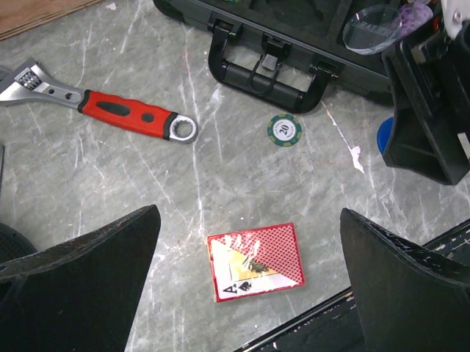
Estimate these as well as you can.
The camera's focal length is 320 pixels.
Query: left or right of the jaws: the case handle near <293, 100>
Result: right
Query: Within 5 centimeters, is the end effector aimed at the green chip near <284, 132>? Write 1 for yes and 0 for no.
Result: 0
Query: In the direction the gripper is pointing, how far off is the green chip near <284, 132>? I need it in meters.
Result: approx. 0.196 meters
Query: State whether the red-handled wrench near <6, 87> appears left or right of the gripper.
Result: left
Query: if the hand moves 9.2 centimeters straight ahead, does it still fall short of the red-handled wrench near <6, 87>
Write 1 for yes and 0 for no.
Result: 1
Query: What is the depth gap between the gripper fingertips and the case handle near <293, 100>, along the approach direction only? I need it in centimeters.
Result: approx. 21.7 centimeters
